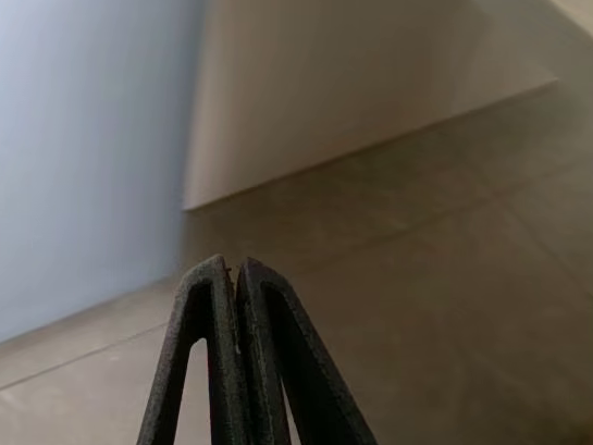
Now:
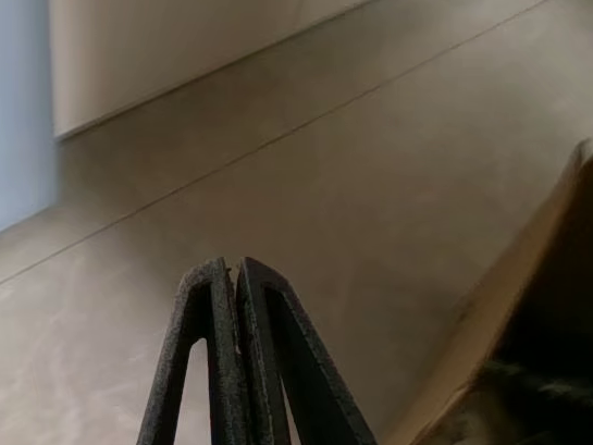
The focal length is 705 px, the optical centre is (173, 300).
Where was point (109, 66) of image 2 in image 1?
[244, 152]
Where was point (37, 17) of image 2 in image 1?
[184, 115]
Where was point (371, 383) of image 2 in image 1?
out of view
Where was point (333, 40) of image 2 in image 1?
[474, 133]
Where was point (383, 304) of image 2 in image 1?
[491, 422]
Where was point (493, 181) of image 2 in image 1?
out of view
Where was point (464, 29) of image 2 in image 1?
out of view
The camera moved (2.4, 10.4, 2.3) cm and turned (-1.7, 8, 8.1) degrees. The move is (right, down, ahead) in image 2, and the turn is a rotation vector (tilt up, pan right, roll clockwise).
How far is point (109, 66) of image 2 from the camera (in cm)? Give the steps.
Match in image 1: (244, 152)
Lens distortion: small
With the camera's turn undone = (244, 152) rotated by (1.7, -8, -8.1) degrees = (123, 129)
Parallax in y = 129 - 66 = 63 px
Pixels from centre = 129 - 300 = -171 px
Depth = (focal length * move down - pixels from centre * move ahead) / parallax = (705 * 10.4 - (-171) * 2.3) / 63 = (7332 - (-393.3)) / 63 = 7725.3 / 63 = 122.6 cm
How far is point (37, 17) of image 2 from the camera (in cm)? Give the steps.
Match in image 1: (184, 115)
Lens distortion: small
With the camera's turn undone = (184, 115) rotated by (1.7, -8, -8.1) degrees = (57, 98)
Parallax in y = 98 - 17 = 81 px
Pixels from centre = 98 - 300 = -202 px
Depth = (focal length * move down - pixels from centre * move ahead) / parallax = (705 * 10.4 - (-202) * 2.3) / 81 = (7332 - (-464.6)) / 81 = 7796.6 / 81 = 96.3 cm
